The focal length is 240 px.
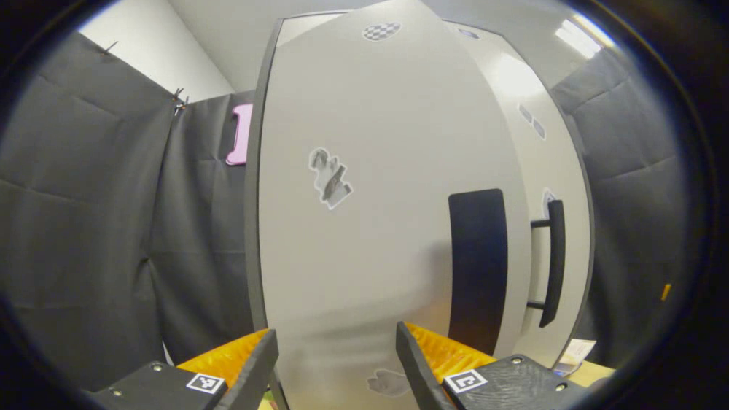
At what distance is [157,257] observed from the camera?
2.148 ft

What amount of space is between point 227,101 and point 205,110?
138 millimetres

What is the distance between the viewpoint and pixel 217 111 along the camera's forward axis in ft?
3.137

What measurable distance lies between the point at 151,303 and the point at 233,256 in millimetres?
475

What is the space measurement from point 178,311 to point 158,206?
540 mm

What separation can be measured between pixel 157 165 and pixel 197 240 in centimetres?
51.4

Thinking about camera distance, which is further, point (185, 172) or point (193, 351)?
point (185, 172)

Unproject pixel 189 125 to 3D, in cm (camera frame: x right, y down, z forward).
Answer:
(-91.3, -49.8, 90.0)

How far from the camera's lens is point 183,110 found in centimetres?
92.1

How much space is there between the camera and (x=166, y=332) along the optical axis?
0.546 m

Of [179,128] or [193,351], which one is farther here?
[179,128]

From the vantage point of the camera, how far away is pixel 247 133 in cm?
94.0

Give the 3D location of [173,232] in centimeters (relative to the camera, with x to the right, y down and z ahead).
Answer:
(-79.8, 12.6, 72.0)

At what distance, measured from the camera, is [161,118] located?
80.4cm

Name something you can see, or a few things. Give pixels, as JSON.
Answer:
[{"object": "paper tag", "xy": [575, 352]}, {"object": "black handle", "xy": [477, 268]}]

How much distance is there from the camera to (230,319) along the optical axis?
67.6cm

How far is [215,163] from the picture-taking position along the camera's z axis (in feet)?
2.857
